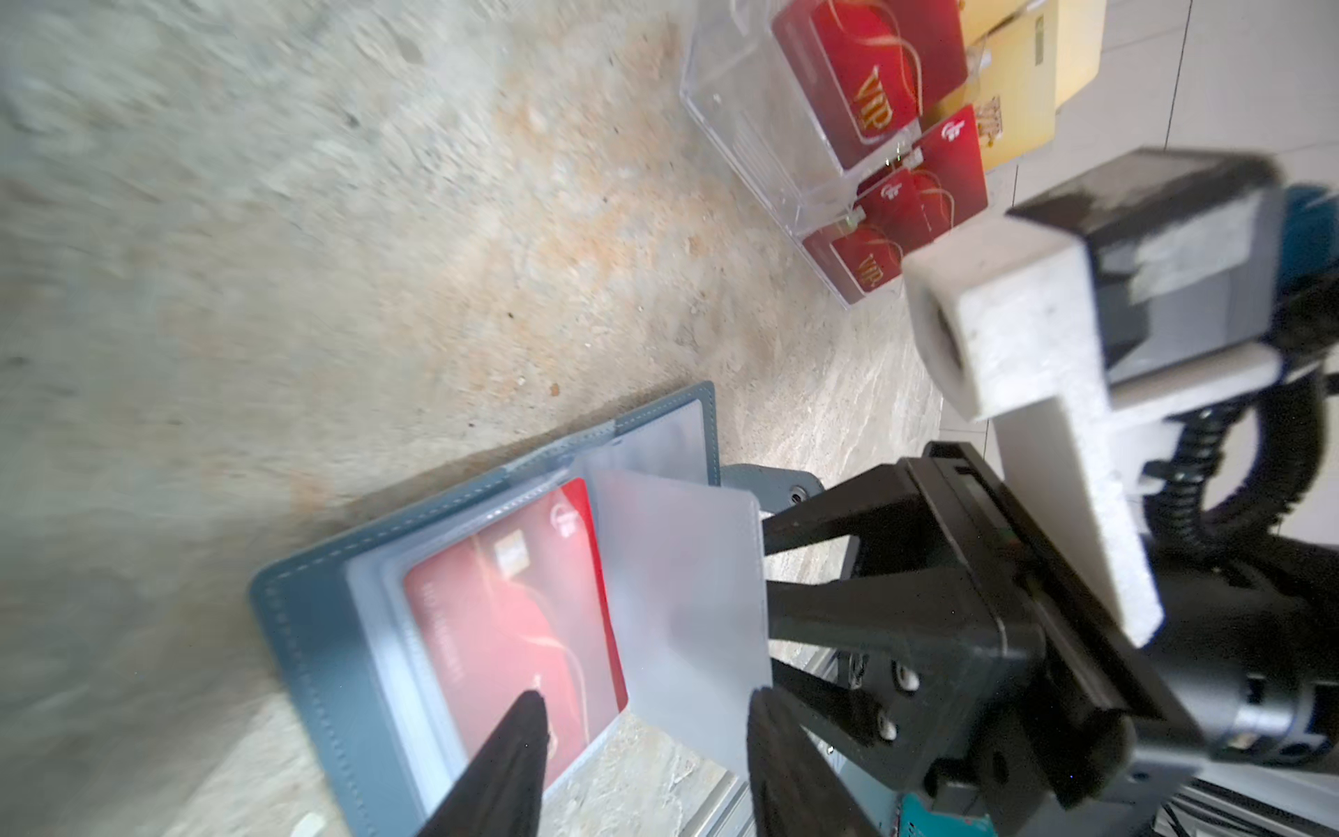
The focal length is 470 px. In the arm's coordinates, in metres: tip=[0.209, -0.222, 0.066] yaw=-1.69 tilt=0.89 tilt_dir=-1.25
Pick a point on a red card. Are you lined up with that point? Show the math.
Red card: at (504, 597)
Going straight down, the gripper lands at: (504, 632)
Offset right in the image: about 0.000 m
Offset up in the image: about 0.009 m
Image right, in the arm's axes = (cos(yaw), sin(yaw)) = (cos(-1.69), sin(-1.69)) = (-0.119, -0.993)
Image up, in the arm's axes = (-sin(yaw), cos(yaw)) = (0.993, -0.119)
Move = offset right * image right + offset up * image up = 0.000 * (-0.119, -0.993) + 0.009 * (0.993, -0.119) = (0.009, -0.001) m
New position = tip + move = (0.209, -0.222) + (0.009, -0.001) = (0.218, -0.223) m
Distance to move = sqrt(0.009^2 + (-0.001)^2) = 0.009 m
Lined up (within 0.02 m)? 0.009 < 0.02, so yes
